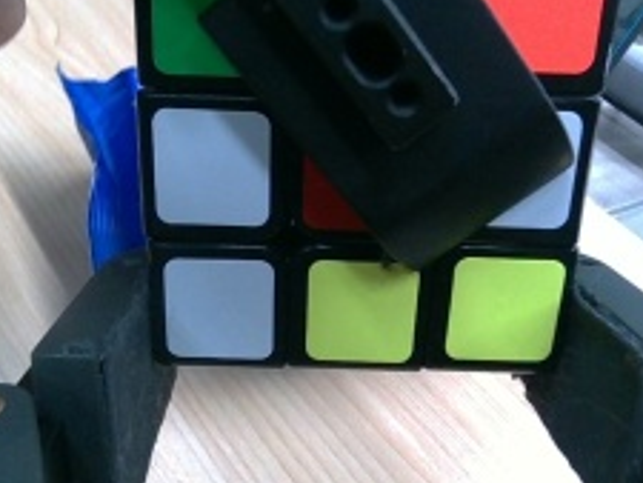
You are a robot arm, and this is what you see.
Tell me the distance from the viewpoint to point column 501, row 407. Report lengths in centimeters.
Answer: It's roughly 26.7 cm from the lens.
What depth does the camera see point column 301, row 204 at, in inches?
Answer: Looks like 3.0 in.
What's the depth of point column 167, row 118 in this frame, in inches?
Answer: About 2.9 in from the camera.
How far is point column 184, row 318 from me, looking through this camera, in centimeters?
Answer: Somewhere near 8.2 cm.
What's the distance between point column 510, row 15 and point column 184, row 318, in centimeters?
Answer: It comes to 5.4 cm.
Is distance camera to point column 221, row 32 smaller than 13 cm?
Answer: yes
